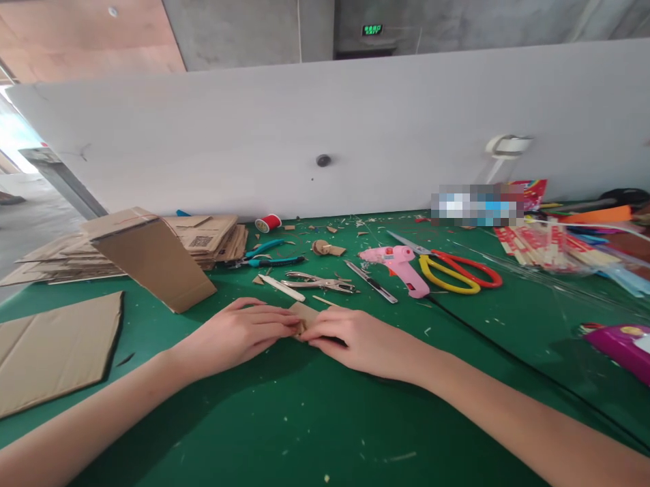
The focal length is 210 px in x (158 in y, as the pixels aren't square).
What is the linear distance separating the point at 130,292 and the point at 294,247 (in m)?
0.334

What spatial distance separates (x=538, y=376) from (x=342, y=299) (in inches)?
8.93

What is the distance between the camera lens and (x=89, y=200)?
461 millimetres

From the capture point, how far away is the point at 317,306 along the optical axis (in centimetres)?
33.2

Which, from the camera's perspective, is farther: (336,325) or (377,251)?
(377,251)

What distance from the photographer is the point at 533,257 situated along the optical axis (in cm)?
44.6

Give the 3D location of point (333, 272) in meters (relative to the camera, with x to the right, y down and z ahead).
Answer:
(0.014, 0.071, 0.406)

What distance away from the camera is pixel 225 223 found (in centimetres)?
47.0

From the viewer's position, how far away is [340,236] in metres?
0.532

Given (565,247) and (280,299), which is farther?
(565,247)

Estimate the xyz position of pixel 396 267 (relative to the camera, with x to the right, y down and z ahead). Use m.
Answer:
(0.109, 0.051, 0.352)

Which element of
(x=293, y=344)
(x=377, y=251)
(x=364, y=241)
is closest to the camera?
(x=293, y=344)

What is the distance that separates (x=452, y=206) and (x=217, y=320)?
0.644m

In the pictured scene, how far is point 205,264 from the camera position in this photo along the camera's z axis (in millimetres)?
402

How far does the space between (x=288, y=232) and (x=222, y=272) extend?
0.708ft

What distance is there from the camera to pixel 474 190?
2.016ft

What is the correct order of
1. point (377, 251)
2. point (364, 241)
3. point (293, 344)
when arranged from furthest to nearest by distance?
point (364, 241), point (377, 251), point (293, 344)

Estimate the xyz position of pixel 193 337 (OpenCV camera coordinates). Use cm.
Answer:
(-14.9, 14.2, 22.3)

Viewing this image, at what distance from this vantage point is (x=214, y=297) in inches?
13.57

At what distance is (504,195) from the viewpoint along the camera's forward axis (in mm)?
616

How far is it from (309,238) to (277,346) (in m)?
0.318

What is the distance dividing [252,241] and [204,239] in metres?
0.119

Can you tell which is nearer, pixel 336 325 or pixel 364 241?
pixel 336 325
